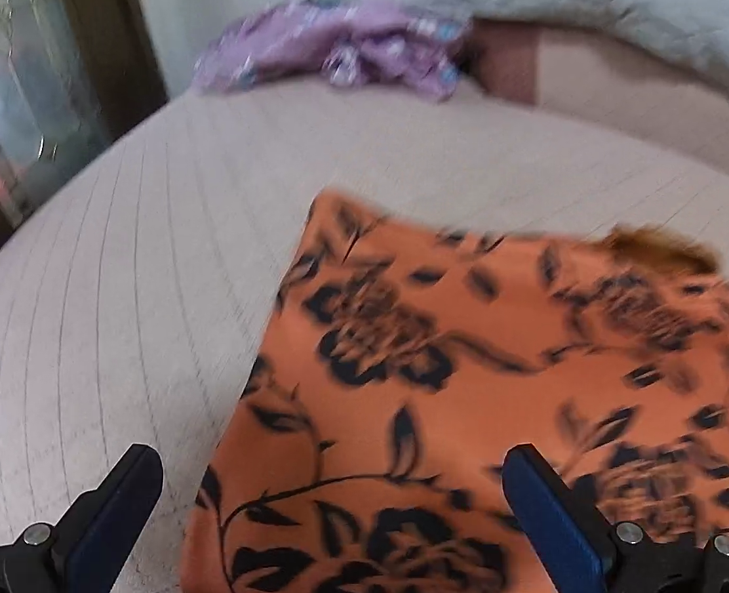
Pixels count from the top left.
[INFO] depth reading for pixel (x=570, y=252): 24.3 centimetres
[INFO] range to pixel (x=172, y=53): 94.2 centimetres
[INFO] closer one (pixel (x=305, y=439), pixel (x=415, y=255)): Pixel (x=305, y=439)
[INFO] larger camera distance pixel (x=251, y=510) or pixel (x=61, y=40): Pixel (x=61, y=40)
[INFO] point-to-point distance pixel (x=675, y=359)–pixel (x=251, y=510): 22.6 centimetres
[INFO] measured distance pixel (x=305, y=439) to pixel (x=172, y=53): 124.0 centimetres
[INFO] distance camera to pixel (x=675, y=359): 17.4 centimetres
